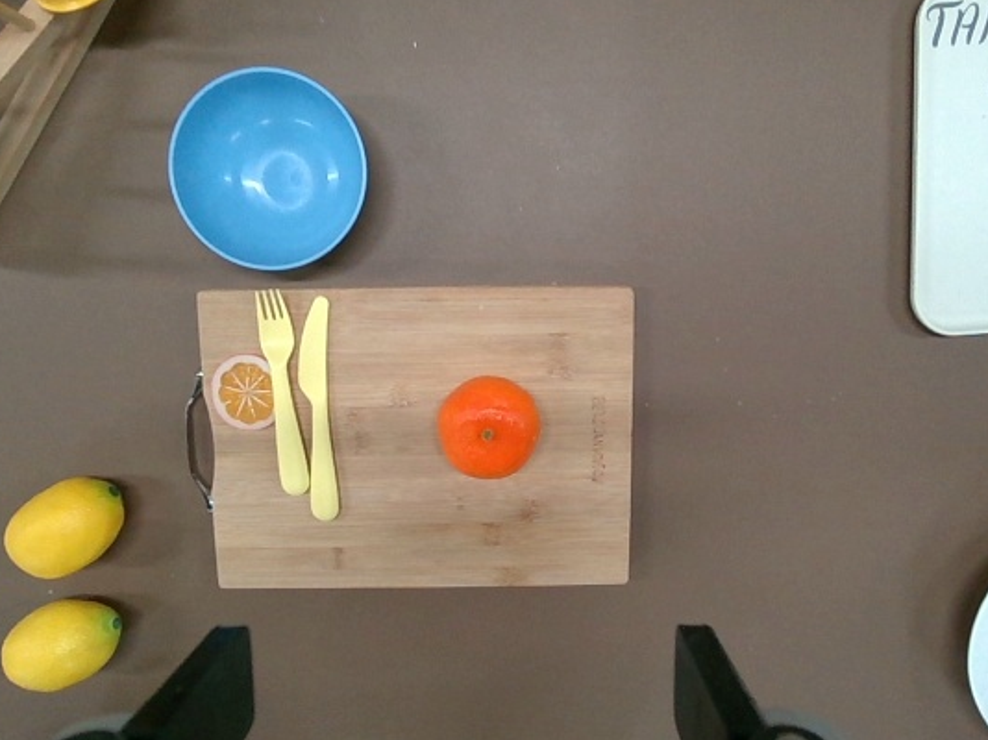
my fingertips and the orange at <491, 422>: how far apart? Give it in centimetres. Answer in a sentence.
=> Measured at the fingertips, my distance to the orange at <491, 422> is 33.3 cm.
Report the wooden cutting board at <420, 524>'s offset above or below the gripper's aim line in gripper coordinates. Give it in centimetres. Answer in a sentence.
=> The up/down offset of the wooden cutting board at <420, 524> from the tool axis, in the end effector's frame, is 9.4 cm down.
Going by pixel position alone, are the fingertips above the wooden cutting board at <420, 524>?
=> No.
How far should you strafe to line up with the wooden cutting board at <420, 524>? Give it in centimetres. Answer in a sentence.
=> The sideways correction needed to align the end effector with the wooden cutting board is 6.2 cm to the left.
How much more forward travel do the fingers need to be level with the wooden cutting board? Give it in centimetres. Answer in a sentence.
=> The fingertips would come level with the wooden cutting board after a forward move of 39.6 cm.
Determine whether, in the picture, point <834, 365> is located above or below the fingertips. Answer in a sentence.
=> Point <834, 365> appears above the fingertips in the picture.
